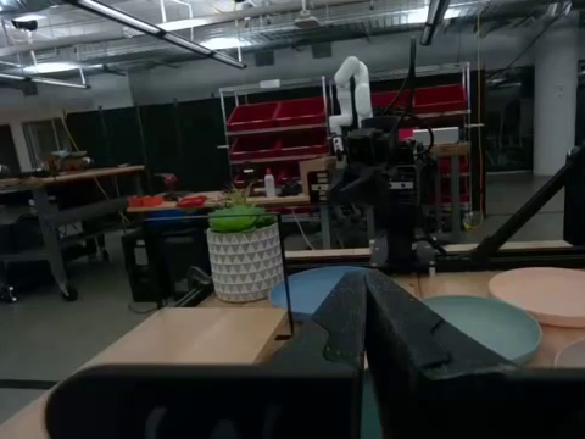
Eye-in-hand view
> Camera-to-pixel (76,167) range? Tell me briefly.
Approximately 13.2 feet.
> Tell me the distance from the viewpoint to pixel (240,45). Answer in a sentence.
The depth is 15.9 feet.
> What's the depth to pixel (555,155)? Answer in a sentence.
I'd say 14.3 feet.
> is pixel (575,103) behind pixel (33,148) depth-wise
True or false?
false
